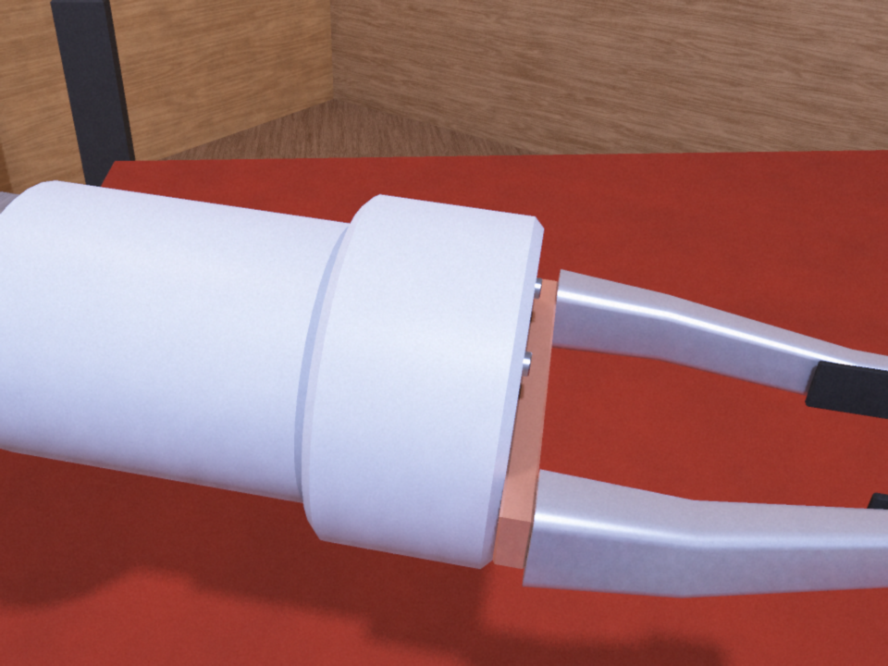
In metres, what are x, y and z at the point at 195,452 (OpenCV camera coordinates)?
(-0.050, 0.024, 0.182)

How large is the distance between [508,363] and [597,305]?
7.1 cm

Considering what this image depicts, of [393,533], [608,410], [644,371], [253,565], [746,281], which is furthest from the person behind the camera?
[746,281]

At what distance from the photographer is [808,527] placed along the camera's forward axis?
0.16m

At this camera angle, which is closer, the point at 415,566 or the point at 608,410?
the point at 415,566

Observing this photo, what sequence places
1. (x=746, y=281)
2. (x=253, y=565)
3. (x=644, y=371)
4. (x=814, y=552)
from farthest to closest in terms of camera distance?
(x=746, y=281), (x=644, y=371), (x=253, y=565), (x=814, y=552)

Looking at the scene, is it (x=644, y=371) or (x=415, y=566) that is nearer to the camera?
(x=415, y=566)

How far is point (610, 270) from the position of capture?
67.3 centimetres

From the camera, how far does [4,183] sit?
227.0 cm

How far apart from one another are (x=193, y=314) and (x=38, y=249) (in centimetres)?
3.6

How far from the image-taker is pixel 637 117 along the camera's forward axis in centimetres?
252.9

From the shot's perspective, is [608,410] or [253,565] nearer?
[253,565]

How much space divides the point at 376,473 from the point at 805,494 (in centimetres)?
36.3

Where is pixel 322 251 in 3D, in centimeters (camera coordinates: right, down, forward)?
(-2.5, -1.7, 18.2)

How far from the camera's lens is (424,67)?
2.89 metres

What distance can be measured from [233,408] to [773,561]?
0.10m

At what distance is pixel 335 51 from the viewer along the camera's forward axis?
3083 mm

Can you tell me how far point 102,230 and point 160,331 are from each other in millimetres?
27

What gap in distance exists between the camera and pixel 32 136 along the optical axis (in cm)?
229.2

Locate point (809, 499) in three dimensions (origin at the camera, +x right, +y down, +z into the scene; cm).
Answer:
(18.9, 8.6, 46.2)

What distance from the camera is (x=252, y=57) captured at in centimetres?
280.7

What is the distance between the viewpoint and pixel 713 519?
0.514ft
